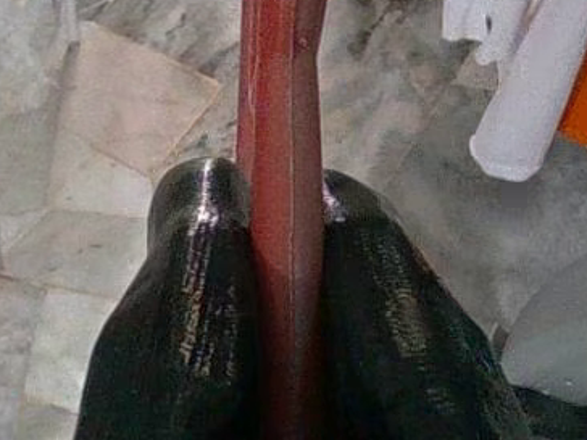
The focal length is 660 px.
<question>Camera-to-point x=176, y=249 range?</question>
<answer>6.6 centimeters</answer>
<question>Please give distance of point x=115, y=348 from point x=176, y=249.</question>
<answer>1.2 centimeters</answer>
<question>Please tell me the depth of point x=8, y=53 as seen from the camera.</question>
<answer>103.8 centimeters</answer>
